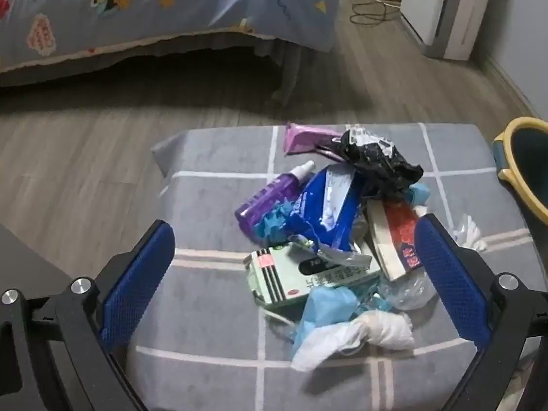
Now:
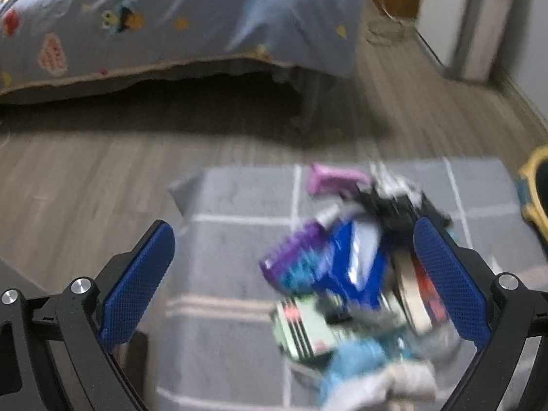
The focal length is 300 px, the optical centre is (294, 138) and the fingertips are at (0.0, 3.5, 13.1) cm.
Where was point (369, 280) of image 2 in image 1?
[339, 223]
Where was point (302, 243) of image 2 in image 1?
[277, 194]
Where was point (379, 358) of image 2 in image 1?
[353, 307]
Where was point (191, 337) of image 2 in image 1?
[168, 290]
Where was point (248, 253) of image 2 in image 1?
[224, 206]
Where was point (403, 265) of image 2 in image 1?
[376, 215]
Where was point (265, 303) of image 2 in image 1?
[241, 253]
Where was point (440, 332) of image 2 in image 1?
[414, 279]
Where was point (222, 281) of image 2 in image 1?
[199, 234]
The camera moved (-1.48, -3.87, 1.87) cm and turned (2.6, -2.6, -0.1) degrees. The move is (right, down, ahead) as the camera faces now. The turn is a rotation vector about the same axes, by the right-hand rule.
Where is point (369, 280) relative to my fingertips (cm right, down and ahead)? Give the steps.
In image 1: (339, 223)
Lens distortion: too large to triangulate
Estimated depth ≈ 25.4 cm
Right of the camera ≈ 7.0 cm
Down from the camera ≈ 13.4 cm
From the fingertips = (right, down, depth) − fingertips = (7.0, 13.4, 25.4) − (0.0, 3.5, 13.1) = (7.0, 9.9, 12.3) cm
Is that point where the fingertips would close? no
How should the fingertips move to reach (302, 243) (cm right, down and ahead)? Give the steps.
In image 1: (277, 194)
Lens distortion: too large to triangulate
Estimated depth ≈ 33.5 cm
Right of the camera ≈ 1.0 cm
Down from the camera ≈ 12.2 cm
From the fingertips = (right, down, depth) − fingertips = (1.0, 12.2, 33.5) − (0.0, 3.5, 13.1) = (1.0, 8.7, 20.4) cm
Is that point where the fingertips would close? no
